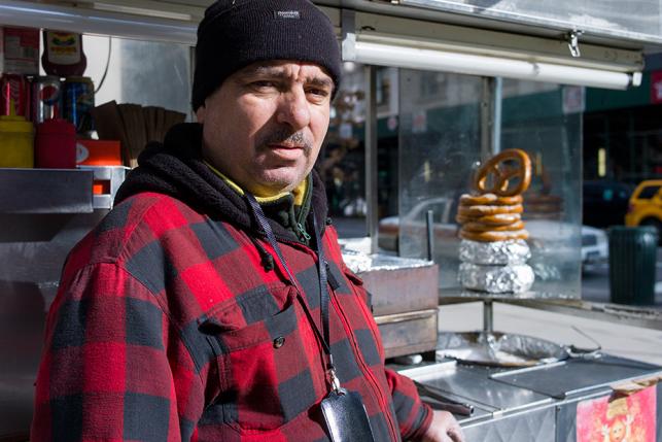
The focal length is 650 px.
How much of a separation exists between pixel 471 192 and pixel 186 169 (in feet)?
9.28

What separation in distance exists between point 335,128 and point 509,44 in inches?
190

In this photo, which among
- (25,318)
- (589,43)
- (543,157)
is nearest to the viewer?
(25,318)

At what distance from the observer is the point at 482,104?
3.97 metres

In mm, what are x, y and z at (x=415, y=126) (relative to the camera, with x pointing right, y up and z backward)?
(503, 564, -3887)

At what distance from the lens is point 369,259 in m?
2.51

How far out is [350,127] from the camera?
6457mm

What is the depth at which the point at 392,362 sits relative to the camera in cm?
271

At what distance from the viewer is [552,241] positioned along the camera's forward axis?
4031mm

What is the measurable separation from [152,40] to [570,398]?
186 centimetres

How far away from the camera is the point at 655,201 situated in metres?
13.5

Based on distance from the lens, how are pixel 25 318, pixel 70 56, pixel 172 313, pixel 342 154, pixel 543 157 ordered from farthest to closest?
pixel 342 154 → pixel 543 157 → pixel 70 56 → pixel 25 318 → pixel 172 313

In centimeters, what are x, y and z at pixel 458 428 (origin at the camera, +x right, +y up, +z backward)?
(35, -56, -177)

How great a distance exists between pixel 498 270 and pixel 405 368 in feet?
2.32

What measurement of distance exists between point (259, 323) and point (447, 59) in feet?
5.39

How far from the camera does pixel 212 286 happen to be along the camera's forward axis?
108 centimetres

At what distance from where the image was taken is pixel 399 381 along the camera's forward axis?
1.69 metres

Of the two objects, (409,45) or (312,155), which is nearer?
(312,155)

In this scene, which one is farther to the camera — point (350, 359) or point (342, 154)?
point (342, 154)

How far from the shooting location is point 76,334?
0.94 meters

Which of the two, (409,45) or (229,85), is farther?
(409,45)

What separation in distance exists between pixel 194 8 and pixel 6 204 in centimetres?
78

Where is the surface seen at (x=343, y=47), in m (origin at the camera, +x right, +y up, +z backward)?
(0.04, 0.57, -2.13)
